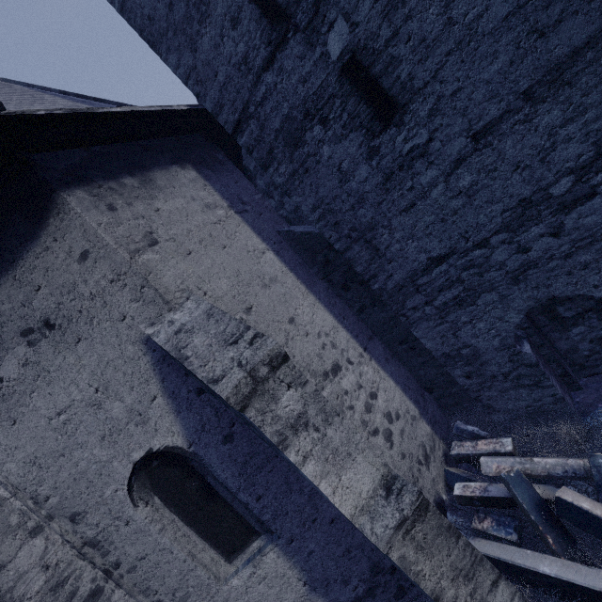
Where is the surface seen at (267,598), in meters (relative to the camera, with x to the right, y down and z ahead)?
(-0.43, 3.82, 3.87)

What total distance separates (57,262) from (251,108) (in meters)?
3.14

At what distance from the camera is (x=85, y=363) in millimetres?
3492

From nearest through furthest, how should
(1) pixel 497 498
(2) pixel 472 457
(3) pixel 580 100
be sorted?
(3) pixel 580 100, (1) pixel 497 498, (2) pixel 472 457

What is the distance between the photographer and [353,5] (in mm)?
3189

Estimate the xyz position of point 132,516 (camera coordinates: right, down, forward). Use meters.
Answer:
(-2.07, 2.64, 3.68)

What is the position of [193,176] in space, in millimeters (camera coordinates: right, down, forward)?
(-1697, -1964, 4742)

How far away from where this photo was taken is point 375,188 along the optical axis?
4.02 m

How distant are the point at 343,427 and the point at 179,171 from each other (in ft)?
14.0

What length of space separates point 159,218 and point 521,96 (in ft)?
14.0

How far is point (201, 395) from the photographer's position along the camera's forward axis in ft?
11.8

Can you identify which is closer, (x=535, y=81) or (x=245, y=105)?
(x=535, y=81)

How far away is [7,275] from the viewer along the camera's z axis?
3.37m

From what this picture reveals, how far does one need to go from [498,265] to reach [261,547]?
4.73m

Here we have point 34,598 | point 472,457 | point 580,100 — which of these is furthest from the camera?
point 472,457

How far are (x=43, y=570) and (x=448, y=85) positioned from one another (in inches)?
270

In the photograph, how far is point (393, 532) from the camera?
2.64m

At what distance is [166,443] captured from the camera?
11.9ft

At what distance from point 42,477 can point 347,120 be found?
5.69 metres

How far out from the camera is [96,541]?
3.69 metres

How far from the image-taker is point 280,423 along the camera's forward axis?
9.05ft

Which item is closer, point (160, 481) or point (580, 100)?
point (580, 100)
